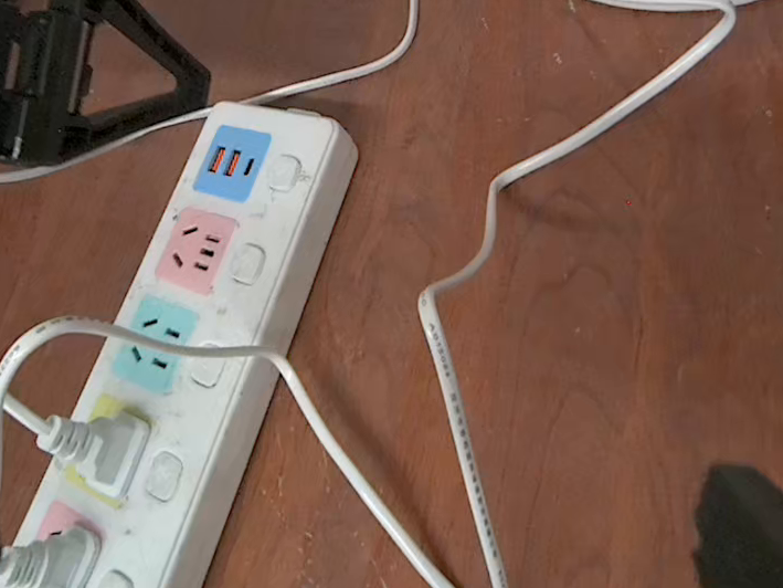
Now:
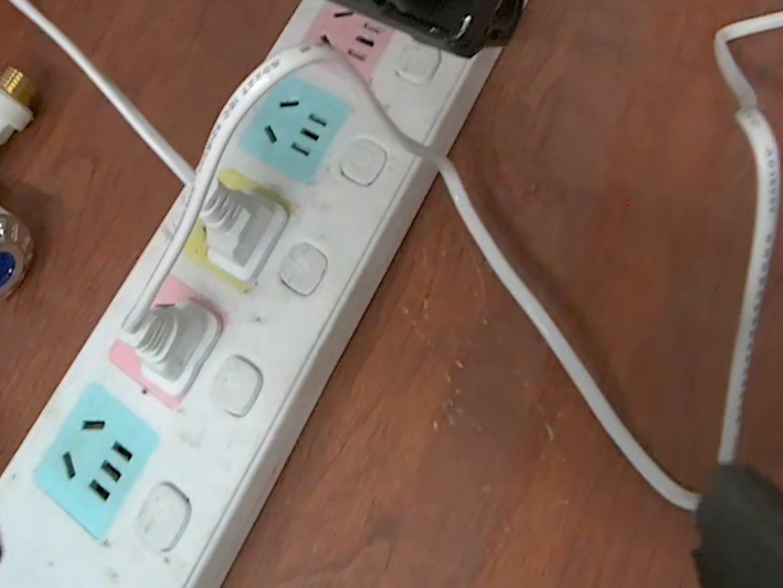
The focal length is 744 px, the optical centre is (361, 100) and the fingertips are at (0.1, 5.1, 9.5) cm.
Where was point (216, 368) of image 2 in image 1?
[96, 586]
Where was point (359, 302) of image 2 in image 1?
[222, 493]
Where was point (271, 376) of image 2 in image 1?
[139, 584]
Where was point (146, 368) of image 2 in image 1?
out of view
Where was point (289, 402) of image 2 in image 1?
out of view
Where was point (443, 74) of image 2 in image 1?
[267, 272]
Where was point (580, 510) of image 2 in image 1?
out of view
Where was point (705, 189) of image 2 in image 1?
[497, 328]
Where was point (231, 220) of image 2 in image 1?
[84, 450]
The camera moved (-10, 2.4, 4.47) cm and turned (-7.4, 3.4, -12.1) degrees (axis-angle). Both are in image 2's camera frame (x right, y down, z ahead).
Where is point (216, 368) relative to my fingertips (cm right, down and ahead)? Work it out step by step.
In image 1: (96, 586)
Lens distortion: small
With the camera's turn undone = (96, 586) rotated by (7.4, -3.4, 12.1) degrees = (-18, 404)
Disparity in x = -18 - 216 = -234 px
Pixels from centre = -18 - 361 = -379 px
Depth = (focal length * move right - pixels from centre * move ahead) / disparity = (744 * (-10) - (-379) * 4.47) / (-234) = (-7440 - (-1694.13)) / (-234) = -5745.87 / (-234) = 24.6 cm
Right of the camera ~ -4.8 cm
Down from the camera ~ 8.3 cm
Offset = (right, down, depth) - fingertips = (-4.8, 8.3, 24.6) - (0.1, 5.1, 9.5) = (-4.9, 3.2, 15.1) cm
If I closed now, would that point be between the fingertips? no
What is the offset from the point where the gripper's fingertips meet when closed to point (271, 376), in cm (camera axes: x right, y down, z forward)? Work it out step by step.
In image 1: (139, 584)
Lens distortion: small
With the camera's turn undone = (139, 584) rotated by (7.4, -3.4, 12.1) degrees = (24, 409)
Disparity in x = 24 - 271 = -247 px
Pixels from centre = 24 - 361 = -337 px
Depth = (focal length * move right - pixels from centre * move ahead) / disparity = (744 * (-10) - (-337) * 4.47) / (-247) = (-7440 - (-1506.39)) / (-247) = -5933.61 / (-247) = 24.0 cm
Right of the camera ~ -2.9 cm
Down from the camera ~ 8.3 cm
Offset = (right, down, depth) - fingertips = (-2.9, 8.3, 24.0) - (0.1, 5.1, 9.5) = (-3.0, 3.2, 14.5) cm
If I closed now, would that point be between the fingertips? no
